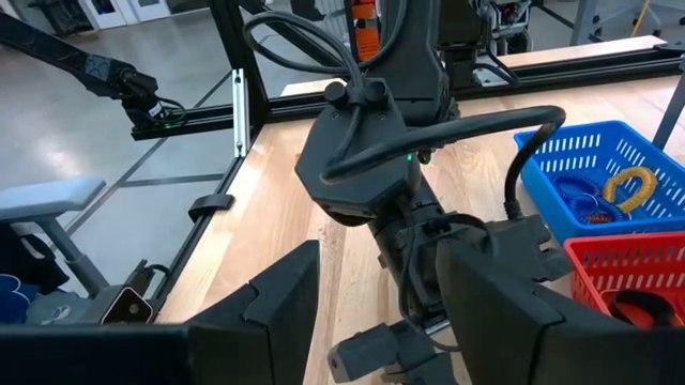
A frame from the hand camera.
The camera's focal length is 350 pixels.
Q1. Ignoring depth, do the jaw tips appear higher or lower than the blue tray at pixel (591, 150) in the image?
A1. lower

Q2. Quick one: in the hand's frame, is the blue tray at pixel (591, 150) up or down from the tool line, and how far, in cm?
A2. 3.4 centimetres down

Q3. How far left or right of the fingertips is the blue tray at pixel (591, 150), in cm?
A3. 26.9 centimetres right

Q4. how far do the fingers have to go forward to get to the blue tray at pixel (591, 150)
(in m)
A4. 0.286 metres

